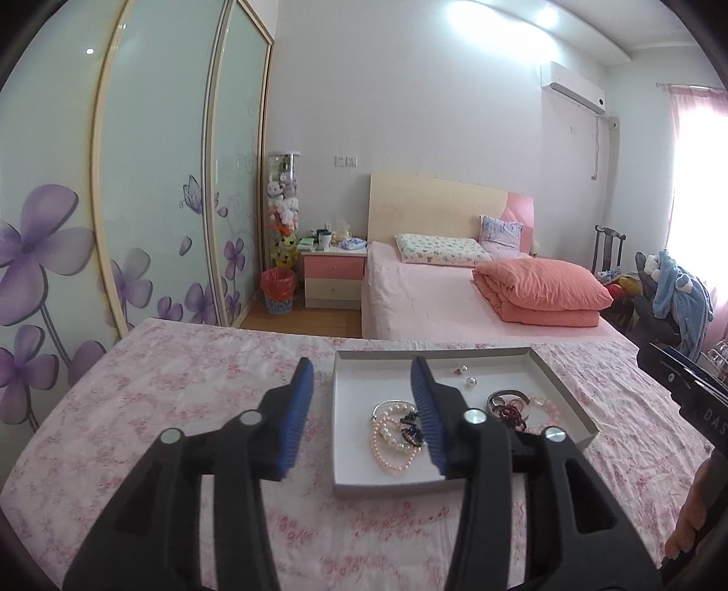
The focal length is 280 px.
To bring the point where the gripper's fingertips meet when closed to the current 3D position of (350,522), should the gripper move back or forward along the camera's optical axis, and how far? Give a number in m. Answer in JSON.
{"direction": "forward", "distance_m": 0.058}

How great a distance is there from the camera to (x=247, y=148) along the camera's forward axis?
1.66 m

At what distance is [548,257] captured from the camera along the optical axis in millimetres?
2335

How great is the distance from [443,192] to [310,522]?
223.2 centimetres

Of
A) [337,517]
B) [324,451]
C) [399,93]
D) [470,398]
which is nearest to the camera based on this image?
[337,517]

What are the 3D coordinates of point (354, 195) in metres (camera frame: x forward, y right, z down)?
(2.105, -0.065, -0.800)

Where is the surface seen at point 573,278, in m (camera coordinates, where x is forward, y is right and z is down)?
(1.119, 1.064, -0.093)

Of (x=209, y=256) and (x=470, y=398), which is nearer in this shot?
(x=470, y=398)

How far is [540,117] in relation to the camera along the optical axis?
5.829ft

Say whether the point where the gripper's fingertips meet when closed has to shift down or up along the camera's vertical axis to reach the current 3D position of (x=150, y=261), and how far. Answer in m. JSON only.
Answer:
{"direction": "up", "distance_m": 0.177}

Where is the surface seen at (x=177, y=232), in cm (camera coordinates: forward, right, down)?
(105.4, -85.1, -29.7)

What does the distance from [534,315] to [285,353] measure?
3.808 feet

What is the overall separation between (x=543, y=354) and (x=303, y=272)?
1851 mm

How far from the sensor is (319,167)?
6.584 feet

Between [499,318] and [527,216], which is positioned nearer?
[499,318]

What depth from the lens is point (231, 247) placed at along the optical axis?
1628mm

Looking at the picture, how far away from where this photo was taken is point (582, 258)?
2347 mm

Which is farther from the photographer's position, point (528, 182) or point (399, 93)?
point (528, 182)

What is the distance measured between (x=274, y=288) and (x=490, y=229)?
171.7 cm

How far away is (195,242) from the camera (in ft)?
4.02

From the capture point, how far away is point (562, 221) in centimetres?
218.5

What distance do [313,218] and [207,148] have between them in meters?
1.12

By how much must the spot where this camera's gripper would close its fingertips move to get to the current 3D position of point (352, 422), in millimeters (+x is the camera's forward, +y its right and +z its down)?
(173, -12, 112)

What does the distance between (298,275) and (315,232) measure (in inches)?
15.36

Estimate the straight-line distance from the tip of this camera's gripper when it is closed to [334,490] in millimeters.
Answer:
153

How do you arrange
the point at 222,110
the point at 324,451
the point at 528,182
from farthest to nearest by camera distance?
the point at 528,182
the point at 222,110
the point at 324,451

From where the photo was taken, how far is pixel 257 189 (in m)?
1.97
